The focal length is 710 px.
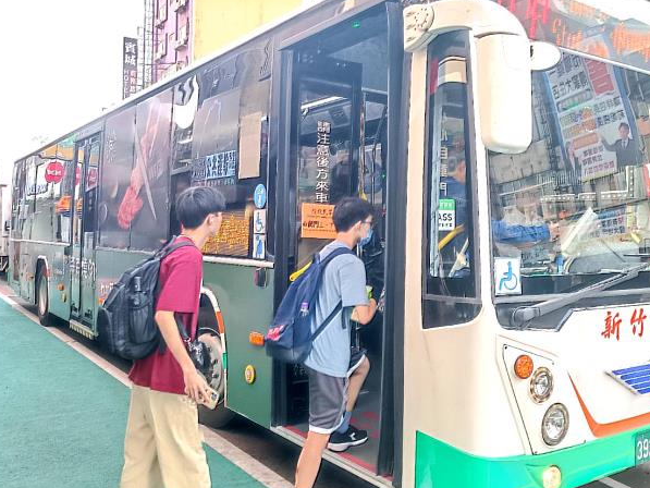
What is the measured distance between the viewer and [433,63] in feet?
11.0

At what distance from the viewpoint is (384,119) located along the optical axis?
5.60 m

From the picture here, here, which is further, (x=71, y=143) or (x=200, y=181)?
(x=71, y=143)

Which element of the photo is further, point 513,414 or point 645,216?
point 645,216

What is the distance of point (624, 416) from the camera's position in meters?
3.48

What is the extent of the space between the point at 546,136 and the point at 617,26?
87 centimetres

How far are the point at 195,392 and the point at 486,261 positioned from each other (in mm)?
1376

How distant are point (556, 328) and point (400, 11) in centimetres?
174

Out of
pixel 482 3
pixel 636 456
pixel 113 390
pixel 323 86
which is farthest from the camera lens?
pixel 113 390

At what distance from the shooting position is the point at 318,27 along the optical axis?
13.8 ft

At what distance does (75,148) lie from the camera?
9416mm

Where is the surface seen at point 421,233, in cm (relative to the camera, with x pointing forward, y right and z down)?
(338, 46, -5)

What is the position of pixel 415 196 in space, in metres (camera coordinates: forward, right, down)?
(3.42, 0.44, -0.23)

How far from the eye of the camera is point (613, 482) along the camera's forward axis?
4508mm

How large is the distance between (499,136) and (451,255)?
24.9 inches

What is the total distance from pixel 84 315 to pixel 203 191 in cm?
621

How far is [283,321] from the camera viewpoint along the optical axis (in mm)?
3650

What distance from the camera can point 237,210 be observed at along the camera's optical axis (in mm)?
5111

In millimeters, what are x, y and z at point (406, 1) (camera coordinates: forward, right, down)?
(3504, 405, -1203)

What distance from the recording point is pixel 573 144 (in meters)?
3.48

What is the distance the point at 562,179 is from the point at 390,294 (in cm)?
101

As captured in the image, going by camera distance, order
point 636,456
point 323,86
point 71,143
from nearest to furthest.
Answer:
point 636,456 < point 323,86 < point 71,143

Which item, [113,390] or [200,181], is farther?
[113,390]
